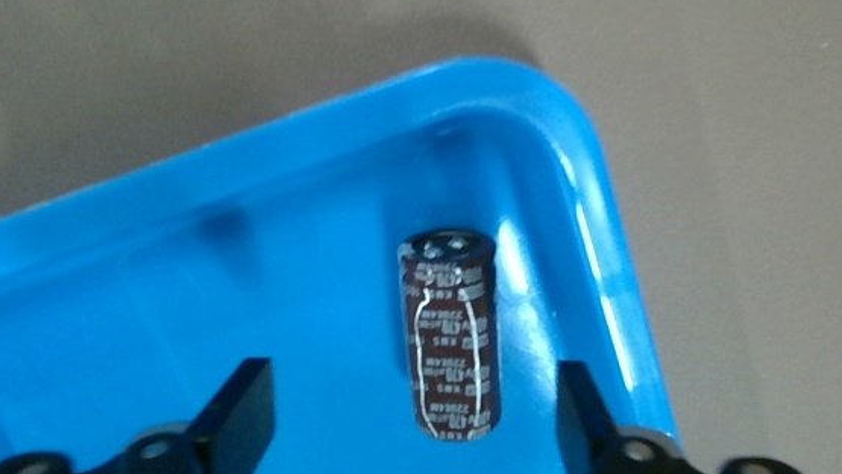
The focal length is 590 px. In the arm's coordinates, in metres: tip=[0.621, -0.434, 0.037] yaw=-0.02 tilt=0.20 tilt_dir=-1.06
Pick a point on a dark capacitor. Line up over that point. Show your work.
Dark capacitor: pixel (449, 333)
Spot straight below the gripper: (411, 369)
Gap right in the image ≈ 0.012 m
Gap up in the image ≈ 0.013 m
Image right, in the arm's axes = (cos(yaw), sin(yaw)) = (cos(-0.02), sin(-0.02)) = (1.000, -0.020)
Image up, in the arm's axes = (-sin(yaw), cos(yaw)) = (0.020, 1.000)
Move = gap right * image right + gap up * image up = 0.012 * (1.000, -0.020) + 0.013 * (0.020, 1.000) = (0.012, 0.013) m
New position = tip + move = (0.621, -0.434) + (0.012, 0.013) = (0.633, -0.421) m
Length of the move = sqrt(0.012^2 + 0.013^2) = 0.018 m
Lined up before moving (within 0.02 m)? 0.018 < 0.02, so yes
